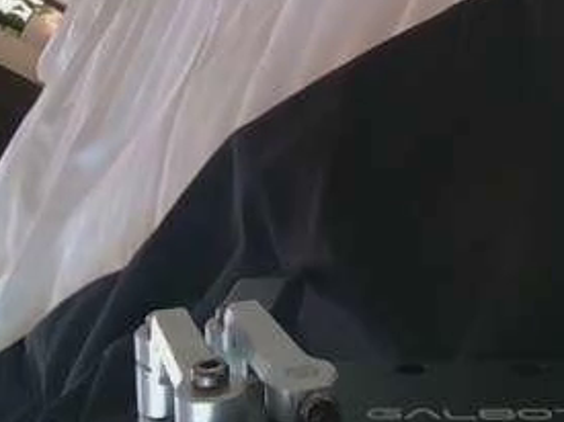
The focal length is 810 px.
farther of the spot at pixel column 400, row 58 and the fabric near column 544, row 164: The spot at pixel column 400, row 58
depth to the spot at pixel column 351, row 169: 241 mm
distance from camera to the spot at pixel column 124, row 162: 526 mm
